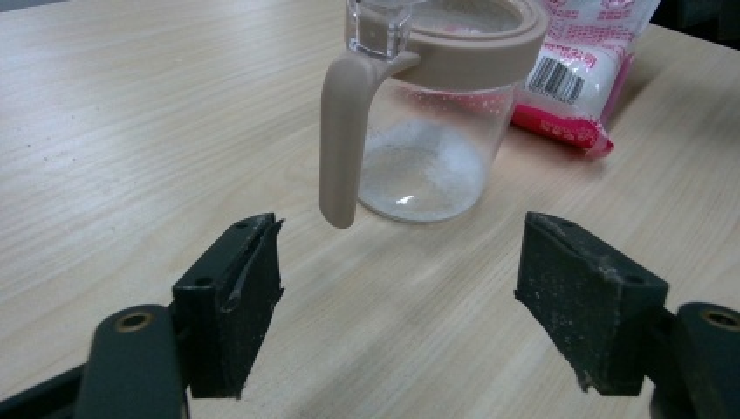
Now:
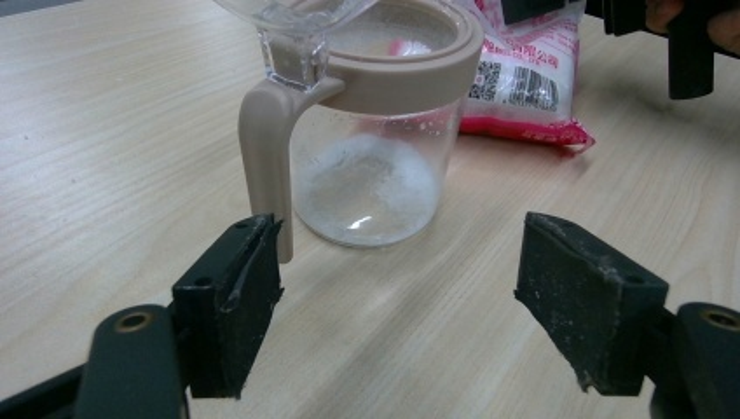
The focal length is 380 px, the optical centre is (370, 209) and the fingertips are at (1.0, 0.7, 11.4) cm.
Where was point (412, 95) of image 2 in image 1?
[480, 71]
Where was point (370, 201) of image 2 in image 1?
[419, 180]
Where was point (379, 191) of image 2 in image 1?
[427, 171]
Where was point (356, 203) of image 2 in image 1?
[406, 181]
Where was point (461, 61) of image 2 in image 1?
[529, 42]
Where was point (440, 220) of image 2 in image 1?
[485, 203]
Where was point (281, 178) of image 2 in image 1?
[357, 146]
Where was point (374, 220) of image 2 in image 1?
[422, 198]
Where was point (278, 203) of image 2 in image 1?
[350, 170]
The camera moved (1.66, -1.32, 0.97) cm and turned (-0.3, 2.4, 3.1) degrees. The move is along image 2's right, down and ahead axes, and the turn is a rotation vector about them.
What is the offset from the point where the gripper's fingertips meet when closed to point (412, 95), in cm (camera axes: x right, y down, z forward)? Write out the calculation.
Same point in image 1: (480, 71)
Lens distortion: small
Without the rotation = (480, 71) rotated by (0.3, -2.4, -3.1) degrees = (456, 65)
Parallax in x = 456 - 412 = 44 px
Pixels from centre = 456 - 370 = 86 px
Depth = (focal length * move right - pixels from centre * move ahead) / parallax = (380 * 1.66 - 86 * 0.97) / 44 = (630.8 - 83.42) / 44 = 547.38 / 44 = 12.4 cm
Right of the camera = (x - centre x) * depth / focal length = (412 - 370) * 12.4 / 380 = 1.4 cm
Down from the camera = (y - centre y) * depth / focal length = (95 - 209) * 12.4 / 380 = -3.7 cm
From the fingertips = (right, down, depth) - fingertips = (1.4, -3.7, 12.4) - (1.0, 0.7, 11.4) = (0.4, -4.4, 1.0) cm
Between the fingers? no
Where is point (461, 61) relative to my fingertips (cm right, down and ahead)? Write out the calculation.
Same point in image 1: (529, 42)
Lens distortion: small
Without the rotation = (529, 42) rotated by (0.3, -2.4, -3.1) degrees = (502, 34)
Parallax in x = 502 - 461 = 41 px
Pixels from centre = 502 - 370 = 132 px
Depth = (focal length * move right - pixels from centre * move ahead) / parallax = (380 * 1.66 - 132 * 0.97) / 41 = (630.8 - 128.04) / 41 = 502.76 / 41 = 12.3 cm
Right of the camera = (x - centre x) * depth / focal length = (461 - 370) * 12.3 / 380 = 2.9 cm
Down from the camera = (y - centre y) * depth / focal length = (61 - 209) * 12.3 / 380 = -4.8 cm
From the fingertips = (right, down, depth) - fingertips = (2.9, -4.8, 12.3) - (1.0, 0.7, 11.4) = (1.9, -5.5, 0.9) cm
Between the fingers? no
